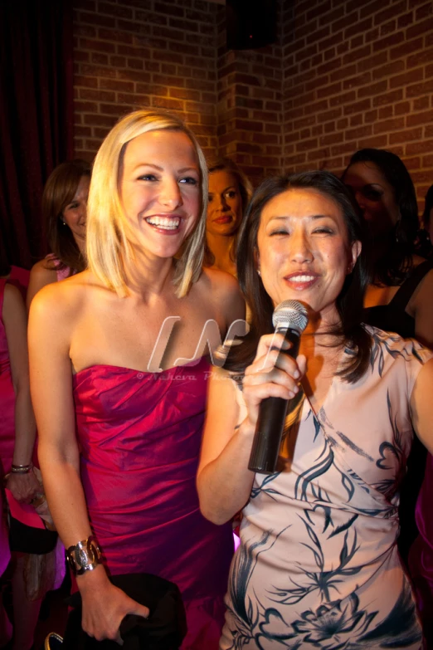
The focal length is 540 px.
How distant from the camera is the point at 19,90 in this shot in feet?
12.8

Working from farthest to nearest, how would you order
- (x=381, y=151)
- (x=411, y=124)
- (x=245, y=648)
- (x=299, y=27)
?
(x=299, y=27)
(x=411, y=124)
(x=381, y=151)
(x=245, y=648)

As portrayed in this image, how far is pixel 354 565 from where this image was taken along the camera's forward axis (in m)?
1.04

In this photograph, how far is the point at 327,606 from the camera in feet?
3.40

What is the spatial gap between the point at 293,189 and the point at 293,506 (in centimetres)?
69

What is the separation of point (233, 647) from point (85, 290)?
3.14 feet

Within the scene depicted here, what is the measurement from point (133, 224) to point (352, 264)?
583 mm

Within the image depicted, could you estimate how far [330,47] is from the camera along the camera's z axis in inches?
162

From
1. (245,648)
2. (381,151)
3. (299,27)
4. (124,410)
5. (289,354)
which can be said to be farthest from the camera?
(299,27)

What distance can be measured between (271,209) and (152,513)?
2.88 feet

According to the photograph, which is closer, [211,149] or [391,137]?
[391,137]

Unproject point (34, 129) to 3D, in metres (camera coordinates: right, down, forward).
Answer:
(-1.32, -1.41, 3.94)

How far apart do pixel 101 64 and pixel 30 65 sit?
21.6 inches

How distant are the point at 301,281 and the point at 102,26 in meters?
3.87

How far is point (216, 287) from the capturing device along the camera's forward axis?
5.77 feet

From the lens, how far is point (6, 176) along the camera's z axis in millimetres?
3891

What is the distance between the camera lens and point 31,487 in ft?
6.88

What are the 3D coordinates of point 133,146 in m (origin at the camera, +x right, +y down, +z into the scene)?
(-0.22, -0.48, 1.45)

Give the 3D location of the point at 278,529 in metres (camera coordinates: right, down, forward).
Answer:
(0.12, 0.41, 1.08)

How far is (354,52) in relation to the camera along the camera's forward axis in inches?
154

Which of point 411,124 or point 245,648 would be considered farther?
point 411,124

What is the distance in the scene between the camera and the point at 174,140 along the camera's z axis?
1.46 m

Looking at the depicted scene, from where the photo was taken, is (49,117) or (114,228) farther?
(49,117)
